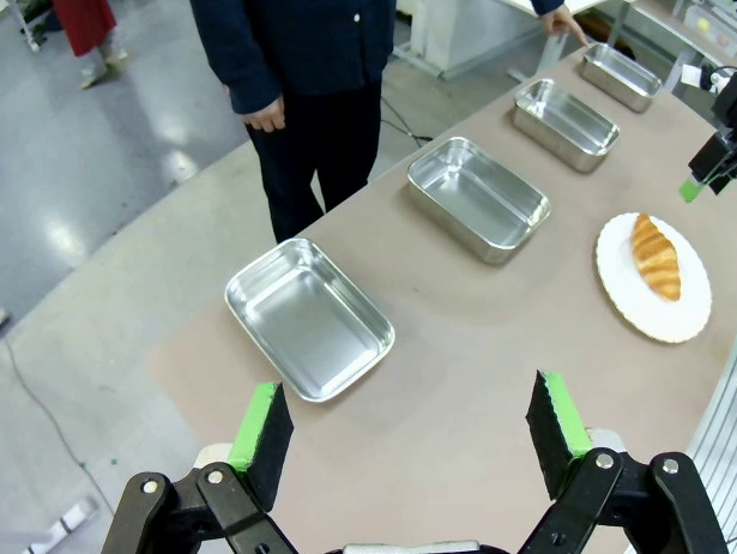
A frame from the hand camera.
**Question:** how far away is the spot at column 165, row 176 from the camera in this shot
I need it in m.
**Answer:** 1.781

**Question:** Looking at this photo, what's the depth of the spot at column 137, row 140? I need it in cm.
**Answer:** 191.1

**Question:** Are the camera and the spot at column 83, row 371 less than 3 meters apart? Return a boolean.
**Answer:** True

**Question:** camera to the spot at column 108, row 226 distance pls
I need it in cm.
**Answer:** 164.4

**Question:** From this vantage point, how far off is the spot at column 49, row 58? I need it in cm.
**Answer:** 254.5

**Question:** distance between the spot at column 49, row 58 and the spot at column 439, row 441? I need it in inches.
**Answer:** 156.5

